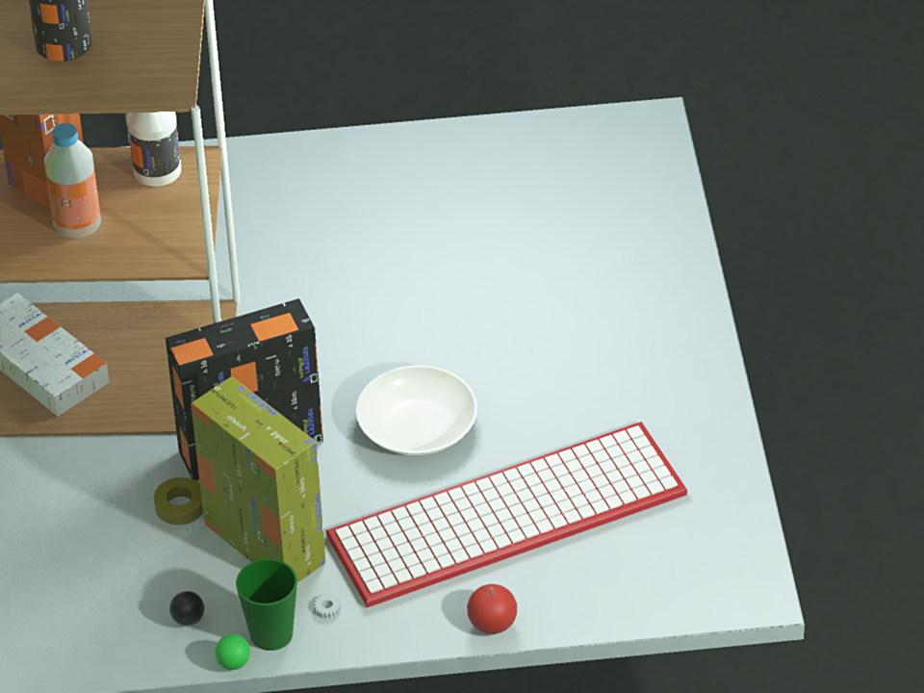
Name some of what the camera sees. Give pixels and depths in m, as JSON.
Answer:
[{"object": "box", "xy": [253, 360], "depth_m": 4.304}]

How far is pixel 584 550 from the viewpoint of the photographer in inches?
169.82

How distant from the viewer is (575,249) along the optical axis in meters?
4.690

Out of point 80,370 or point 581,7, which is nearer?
point 80,370

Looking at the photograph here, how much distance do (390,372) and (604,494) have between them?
1.105ft

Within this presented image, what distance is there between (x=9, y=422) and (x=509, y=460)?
644mm

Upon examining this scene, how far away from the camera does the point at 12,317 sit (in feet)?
14.972

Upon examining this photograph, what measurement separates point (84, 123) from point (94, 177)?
1612 mm

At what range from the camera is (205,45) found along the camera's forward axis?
601.5 cm

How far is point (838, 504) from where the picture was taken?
5.236 meters

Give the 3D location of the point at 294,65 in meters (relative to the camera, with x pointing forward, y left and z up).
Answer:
(5.972, 0.286, 0.478)

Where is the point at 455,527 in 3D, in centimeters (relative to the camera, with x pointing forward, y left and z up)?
(432.1, 0.8, -22.4)

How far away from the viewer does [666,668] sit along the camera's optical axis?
16.476 feet

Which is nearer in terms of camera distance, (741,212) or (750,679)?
(750,679)

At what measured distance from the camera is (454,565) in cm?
428.2

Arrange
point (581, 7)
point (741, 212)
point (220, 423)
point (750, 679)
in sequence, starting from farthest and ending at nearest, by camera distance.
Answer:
point (581, 7) → point (741, 212) → point (750, 679) → point (220, 423)

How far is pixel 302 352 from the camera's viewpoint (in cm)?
432.8

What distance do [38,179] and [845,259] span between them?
1706 millimetres
